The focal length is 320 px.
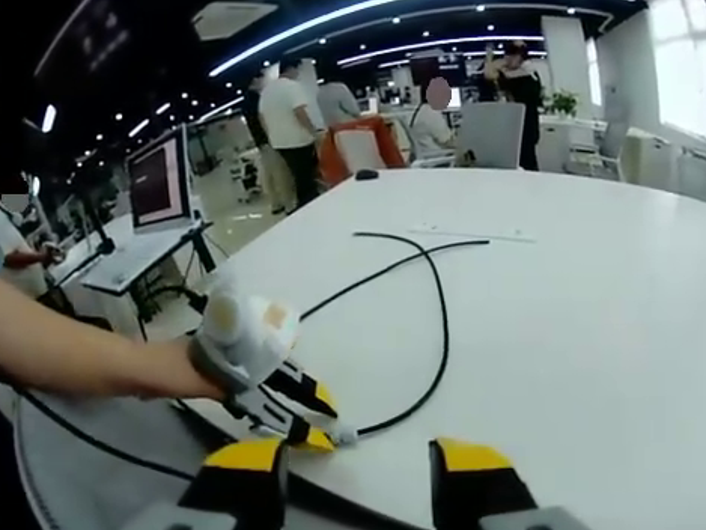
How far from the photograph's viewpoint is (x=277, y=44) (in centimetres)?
412.0

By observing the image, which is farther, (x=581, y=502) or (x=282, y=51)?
(x=282, y=51)

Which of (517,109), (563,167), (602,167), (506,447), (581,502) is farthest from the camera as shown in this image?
(563,167)

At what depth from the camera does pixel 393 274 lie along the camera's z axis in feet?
1.922

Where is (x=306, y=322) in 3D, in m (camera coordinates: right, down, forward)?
(-0.078, 0.095, 0.515)

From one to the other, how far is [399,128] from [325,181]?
813 mm

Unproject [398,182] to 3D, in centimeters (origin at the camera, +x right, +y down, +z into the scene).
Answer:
(16.2, -30.2, 112.6)

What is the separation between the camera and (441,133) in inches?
93.15

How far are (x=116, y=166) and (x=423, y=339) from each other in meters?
5.772

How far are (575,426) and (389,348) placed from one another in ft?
0.871

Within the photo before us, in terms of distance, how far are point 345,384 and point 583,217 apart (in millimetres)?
702

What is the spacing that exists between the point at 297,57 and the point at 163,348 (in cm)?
534.6

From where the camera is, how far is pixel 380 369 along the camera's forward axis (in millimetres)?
393

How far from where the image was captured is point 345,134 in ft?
7.722

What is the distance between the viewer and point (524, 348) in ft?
1.188

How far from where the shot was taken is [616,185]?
80.3cm

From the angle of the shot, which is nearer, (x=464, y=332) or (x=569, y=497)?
(x=569, y=497)

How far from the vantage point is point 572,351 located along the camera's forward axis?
13.07 inches

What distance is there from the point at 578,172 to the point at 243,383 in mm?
2943

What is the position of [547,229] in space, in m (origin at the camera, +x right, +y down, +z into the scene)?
(0.435, -0.092, 0.620)

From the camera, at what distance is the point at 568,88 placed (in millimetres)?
3413

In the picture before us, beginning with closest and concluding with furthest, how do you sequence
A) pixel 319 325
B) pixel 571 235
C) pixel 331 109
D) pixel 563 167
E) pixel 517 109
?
1. pixel 319 325
2. pixel 571 235
3. pixel 517 109
4. pixel 563 167
5. pixel 331 109
